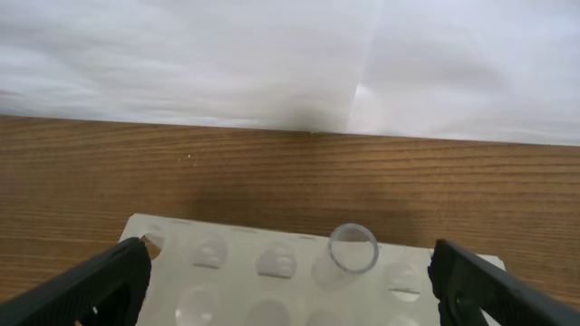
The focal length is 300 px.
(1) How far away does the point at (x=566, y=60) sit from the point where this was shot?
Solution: 8.3in
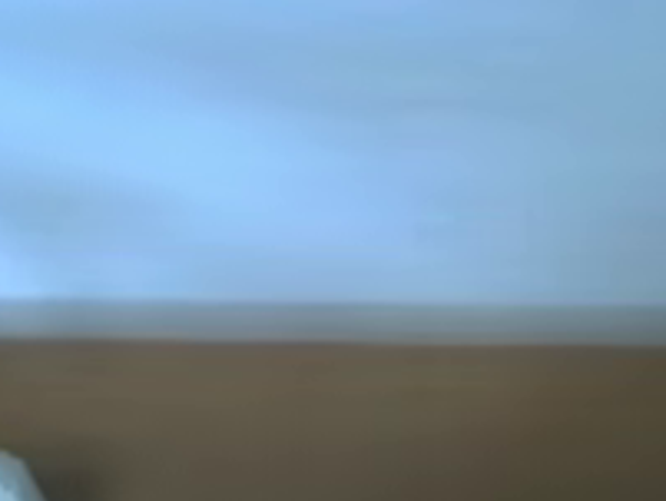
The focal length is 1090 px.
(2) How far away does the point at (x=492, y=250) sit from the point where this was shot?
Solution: 19.3in
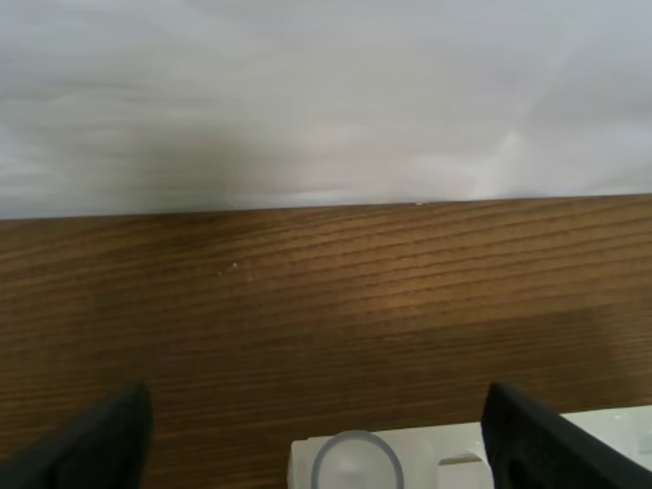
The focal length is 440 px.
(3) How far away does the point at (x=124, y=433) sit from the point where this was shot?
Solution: 3.3in
